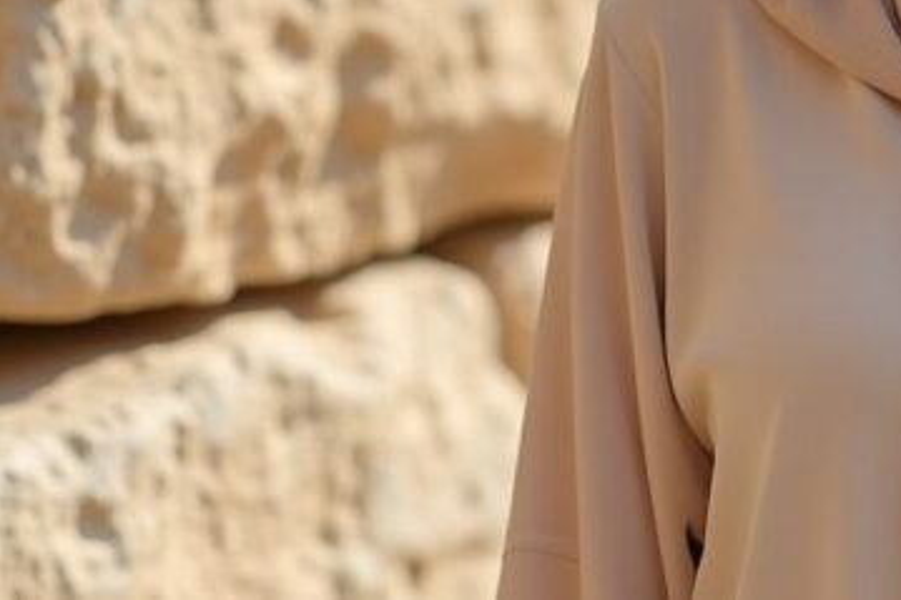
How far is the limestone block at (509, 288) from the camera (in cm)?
322.3
